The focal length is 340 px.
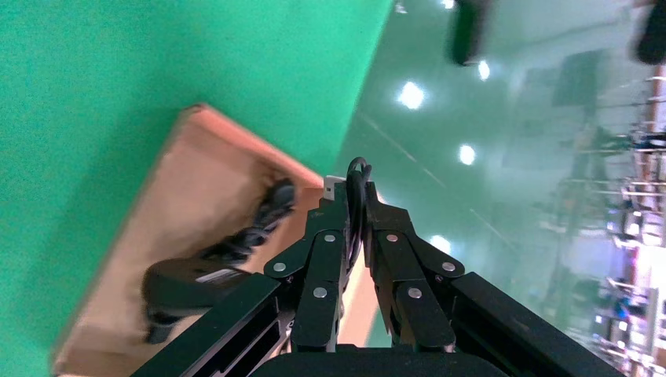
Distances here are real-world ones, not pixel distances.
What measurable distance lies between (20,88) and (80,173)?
0.244 feet

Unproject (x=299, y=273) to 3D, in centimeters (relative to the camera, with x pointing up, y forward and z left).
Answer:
(-2.4, 10.1, 1.1)

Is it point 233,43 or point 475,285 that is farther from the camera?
point 233,43

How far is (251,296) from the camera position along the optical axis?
8.9 cm

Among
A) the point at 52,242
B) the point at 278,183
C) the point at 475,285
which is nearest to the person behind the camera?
the point at 475,285

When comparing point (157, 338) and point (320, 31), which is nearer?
point (157, 338)

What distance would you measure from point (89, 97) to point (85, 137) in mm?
35

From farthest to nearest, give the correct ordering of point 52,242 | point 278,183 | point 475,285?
1. point 278,183
2. point 52,242
3. point 475,285

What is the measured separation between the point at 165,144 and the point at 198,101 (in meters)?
0.057

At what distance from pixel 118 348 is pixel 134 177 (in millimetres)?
159

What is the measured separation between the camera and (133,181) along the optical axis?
0.318m

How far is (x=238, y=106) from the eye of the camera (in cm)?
38.2

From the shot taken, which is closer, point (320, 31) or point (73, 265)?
point (73, 265)

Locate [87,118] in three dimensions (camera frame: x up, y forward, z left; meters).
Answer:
(0.063, 0.292, 0.213)

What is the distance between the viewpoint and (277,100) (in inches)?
16.35

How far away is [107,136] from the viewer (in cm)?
30.3

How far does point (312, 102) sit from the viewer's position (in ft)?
1.478

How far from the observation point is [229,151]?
373 mm

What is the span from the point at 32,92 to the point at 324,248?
0.300 m

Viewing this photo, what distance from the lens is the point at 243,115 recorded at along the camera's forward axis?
1.272 ft

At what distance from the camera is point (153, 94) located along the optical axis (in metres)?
0.325

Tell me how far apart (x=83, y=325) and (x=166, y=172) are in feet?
0.494

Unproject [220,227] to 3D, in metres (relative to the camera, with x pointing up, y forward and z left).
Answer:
(-0.038, 0.371, 0.125)
